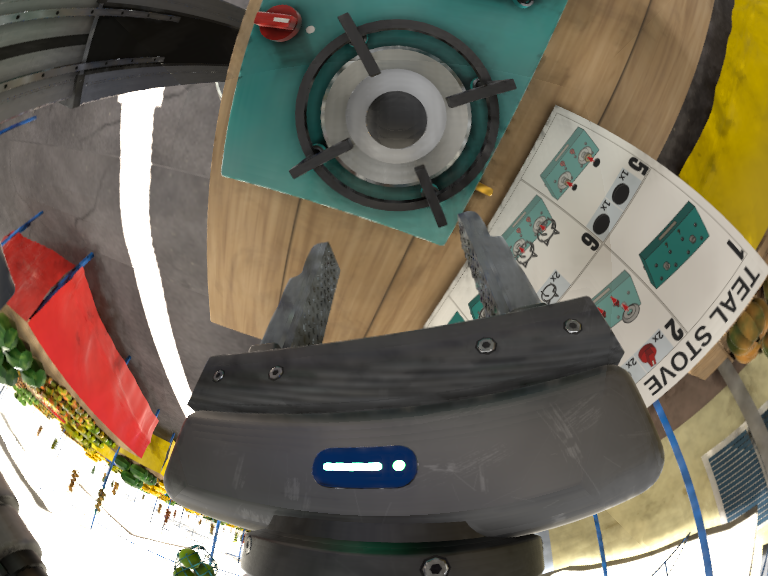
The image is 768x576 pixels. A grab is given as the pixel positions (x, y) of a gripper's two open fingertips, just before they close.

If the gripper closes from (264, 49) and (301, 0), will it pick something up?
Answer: Yes

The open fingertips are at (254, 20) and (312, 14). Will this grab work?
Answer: Yes

